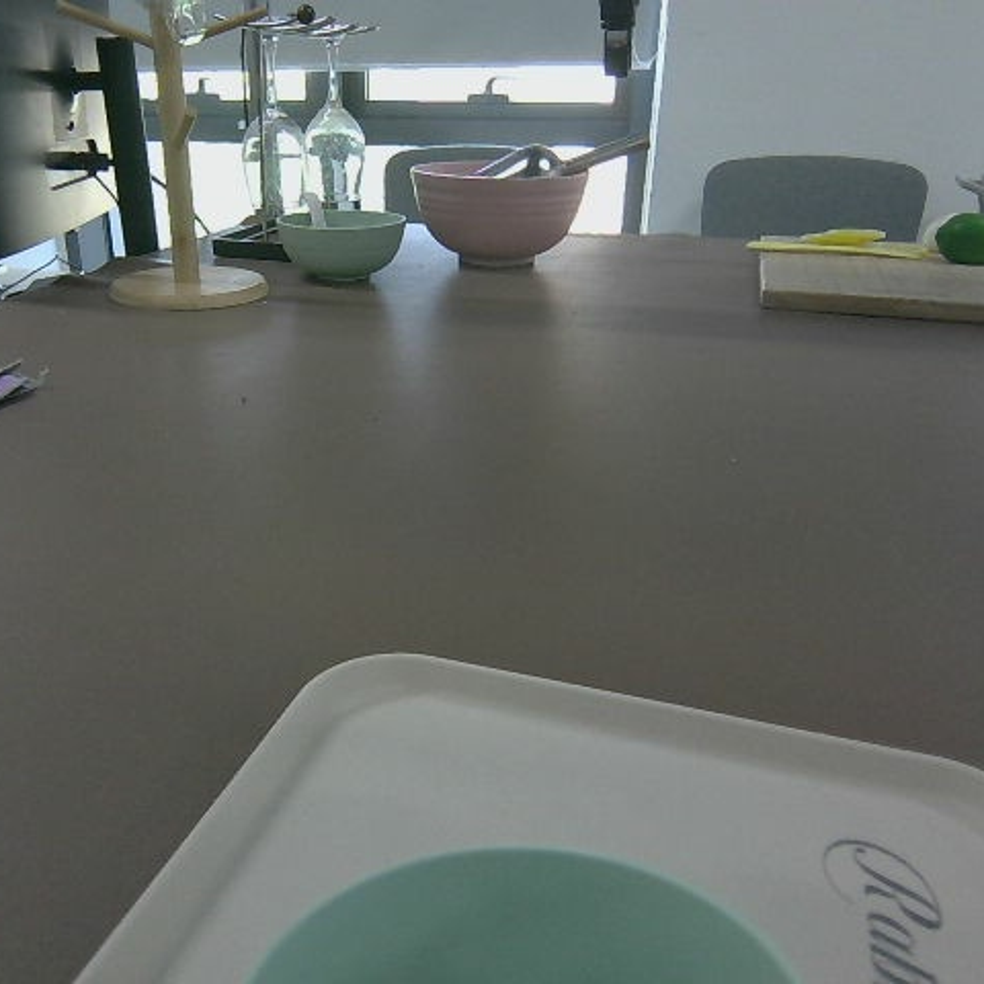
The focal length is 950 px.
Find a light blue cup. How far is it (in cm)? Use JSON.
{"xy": [359, 244], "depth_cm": 93.6}
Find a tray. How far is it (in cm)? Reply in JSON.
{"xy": [882, 862], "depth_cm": 25.4}
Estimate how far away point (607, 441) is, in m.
0.55
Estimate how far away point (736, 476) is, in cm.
50.0
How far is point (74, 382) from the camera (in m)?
0.66
